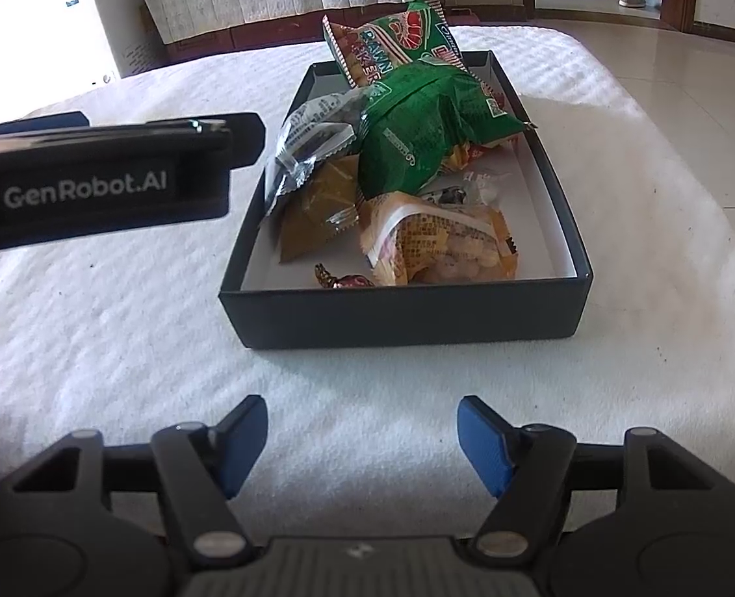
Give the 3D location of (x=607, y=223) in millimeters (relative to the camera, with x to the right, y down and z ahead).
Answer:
(151, -47, 276)

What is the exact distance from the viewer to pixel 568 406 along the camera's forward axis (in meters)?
0.200

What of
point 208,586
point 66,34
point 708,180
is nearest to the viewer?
point 208,586

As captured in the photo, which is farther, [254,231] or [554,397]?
[254,231]

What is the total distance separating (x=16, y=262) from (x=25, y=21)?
78.64 inches

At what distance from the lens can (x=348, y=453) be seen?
202 millimetres

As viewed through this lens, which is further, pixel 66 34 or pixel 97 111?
pixel 66 34

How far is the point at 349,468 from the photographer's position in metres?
0.197

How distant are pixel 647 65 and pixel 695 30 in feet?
2.819

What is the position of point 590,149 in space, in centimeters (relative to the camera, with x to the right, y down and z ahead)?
(17.4, -11.6, 33.7)

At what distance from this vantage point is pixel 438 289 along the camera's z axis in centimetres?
20.7

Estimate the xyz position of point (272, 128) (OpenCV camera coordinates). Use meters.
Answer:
(-0.088, -0.157, 0.425)

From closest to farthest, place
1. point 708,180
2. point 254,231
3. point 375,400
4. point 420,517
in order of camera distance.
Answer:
point 420,517 < point 375,400 < point 254,231 < point 708,180

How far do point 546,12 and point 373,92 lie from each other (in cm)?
240.4

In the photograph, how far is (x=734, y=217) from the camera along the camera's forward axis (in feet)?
3.079

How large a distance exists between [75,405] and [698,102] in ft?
6.408

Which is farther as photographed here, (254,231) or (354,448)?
(254,231)

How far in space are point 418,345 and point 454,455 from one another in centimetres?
6.0

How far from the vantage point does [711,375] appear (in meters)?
0.195

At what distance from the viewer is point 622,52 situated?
170.9cm

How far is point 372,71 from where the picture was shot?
347 millimetres

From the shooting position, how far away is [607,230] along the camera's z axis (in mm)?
273

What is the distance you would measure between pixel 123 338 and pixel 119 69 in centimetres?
194.5
